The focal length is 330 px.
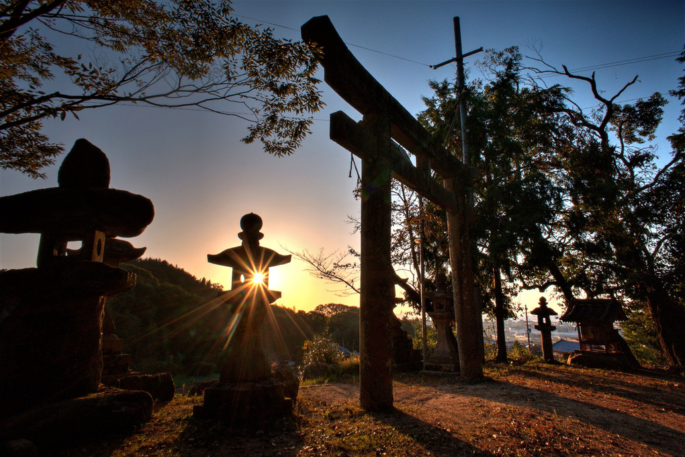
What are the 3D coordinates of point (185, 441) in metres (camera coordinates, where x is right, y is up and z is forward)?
(-1.43, -1.93, 2.97)

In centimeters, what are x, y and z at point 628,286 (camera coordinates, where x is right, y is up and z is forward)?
(887, -180, 1014)

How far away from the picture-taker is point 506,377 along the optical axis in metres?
7.25

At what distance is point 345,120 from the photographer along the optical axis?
12.9 feet

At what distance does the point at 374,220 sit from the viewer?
4270 mm

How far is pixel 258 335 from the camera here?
412 centimetres

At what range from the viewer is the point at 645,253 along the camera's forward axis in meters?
10.2

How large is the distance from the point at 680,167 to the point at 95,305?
546 inches

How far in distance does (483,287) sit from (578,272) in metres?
3.17

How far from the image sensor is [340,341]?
14.6 m

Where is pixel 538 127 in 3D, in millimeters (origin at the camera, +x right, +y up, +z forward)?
(7643, 3946, 12750)

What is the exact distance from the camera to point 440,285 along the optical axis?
889 cm

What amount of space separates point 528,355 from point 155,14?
15.2 meters

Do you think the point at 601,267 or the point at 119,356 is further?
the point at 601,267

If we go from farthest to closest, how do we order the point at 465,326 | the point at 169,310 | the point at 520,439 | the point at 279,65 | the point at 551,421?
the point at 169,310, the point at 465,326, the point at 279,65, the point at 551,421, the point at 520,439

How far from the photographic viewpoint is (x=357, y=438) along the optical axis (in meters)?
3.10

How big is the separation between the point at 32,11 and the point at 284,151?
334 centimetres

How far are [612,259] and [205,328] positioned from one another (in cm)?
1672

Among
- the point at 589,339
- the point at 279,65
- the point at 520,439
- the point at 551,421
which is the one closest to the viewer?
the point at 520,439

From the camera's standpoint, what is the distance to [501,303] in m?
11.4

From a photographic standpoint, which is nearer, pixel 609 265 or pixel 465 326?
pixel 465 326

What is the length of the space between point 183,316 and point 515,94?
701 inches

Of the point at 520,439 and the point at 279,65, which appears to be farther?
the point at 279,65
